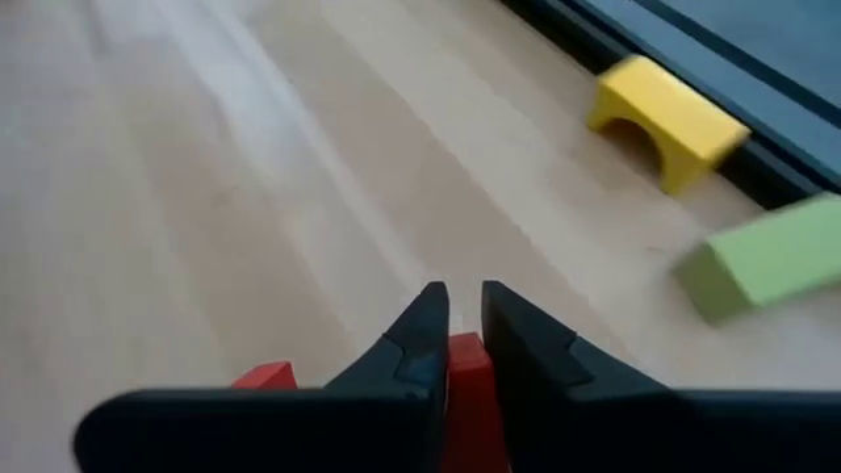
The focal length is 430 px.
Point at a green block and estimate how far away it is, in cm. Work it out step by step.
Pixel: (770, 256)
Opposite edges: (752, 221), (780, 300)
Apparent size = sqrt((780 - 752)^2 + (300 - 221)^2) = 84 px
Actual size: about 3.2 cm
Depth = focal length * actual size / apparent size = 430 * 3.2 / 84 = 16.4 cm
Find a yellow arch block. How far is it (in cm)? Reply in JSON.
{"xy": [668, 121], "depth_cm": 19.0}
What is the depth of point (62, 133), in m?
0.250
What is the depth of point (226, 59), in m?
0.271
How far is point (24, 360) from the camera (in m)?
0.187
